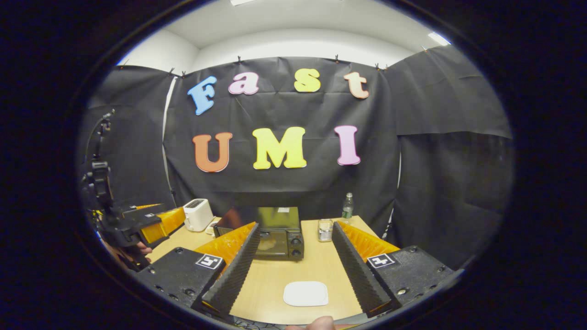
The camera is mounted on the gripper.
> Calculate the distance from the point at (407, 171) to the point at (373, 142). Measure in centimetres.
38.1
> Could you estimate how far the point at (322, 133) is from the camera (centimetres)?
98.0
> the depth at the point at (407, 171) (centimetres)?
87.1
